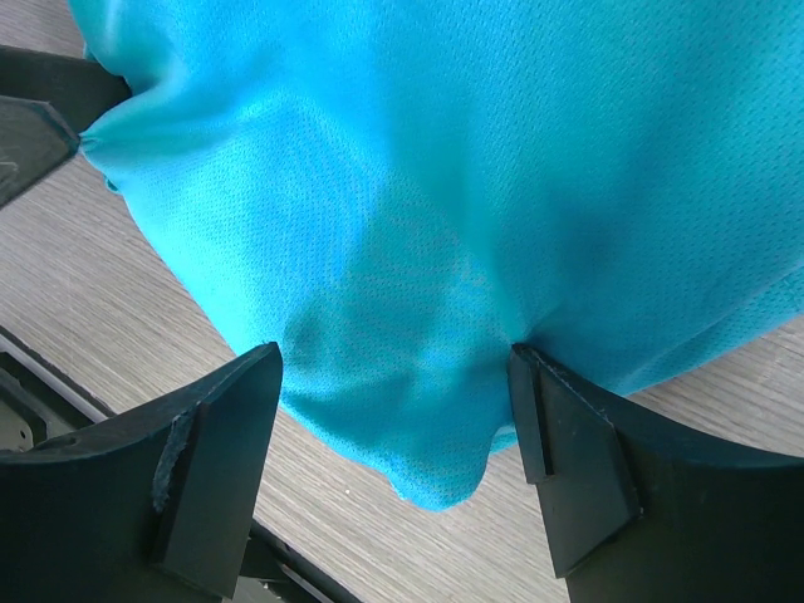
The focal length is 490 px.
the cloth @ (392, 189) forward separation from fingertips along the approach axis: 0.028 meters
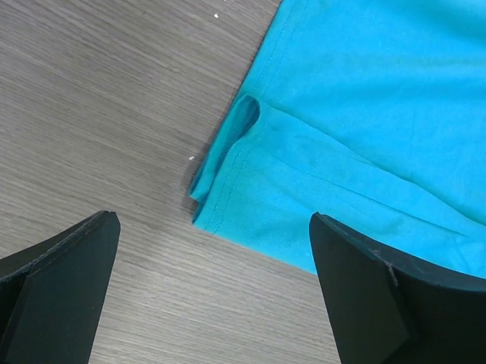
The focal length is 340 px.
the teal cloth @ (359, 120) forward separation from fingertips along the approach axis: 0.123 meters
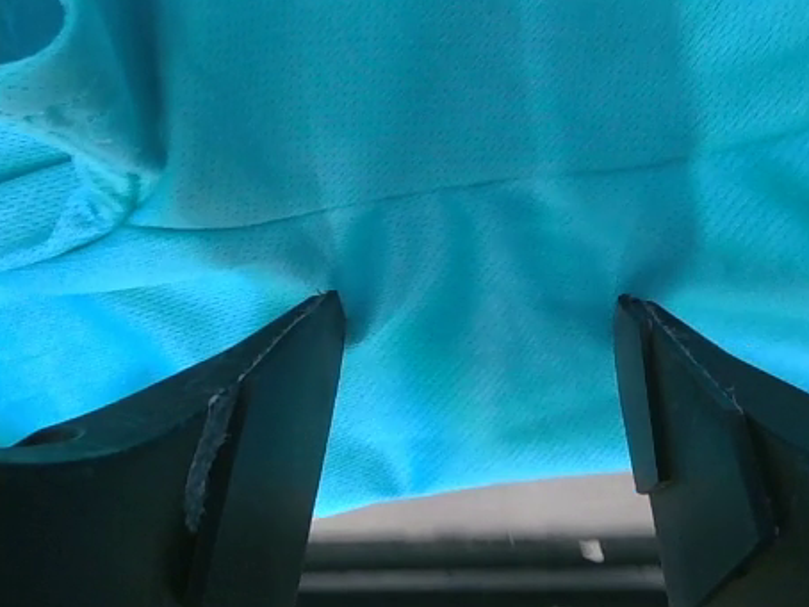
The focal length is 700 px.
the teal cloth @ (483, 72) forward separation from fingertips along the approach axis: 0.030 meters
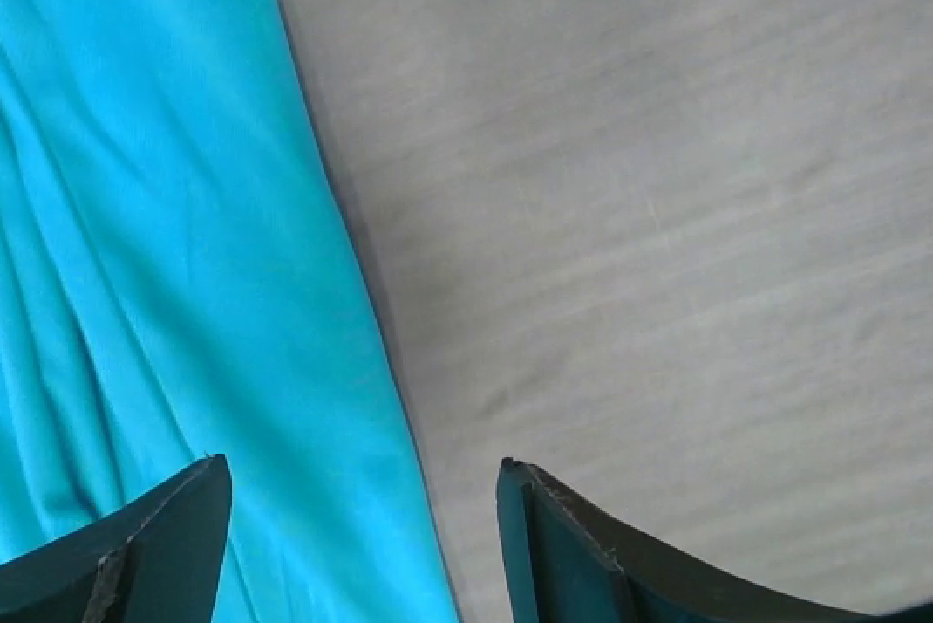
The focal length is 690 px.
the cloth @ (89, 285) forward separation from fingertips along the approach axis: 0.086 meters
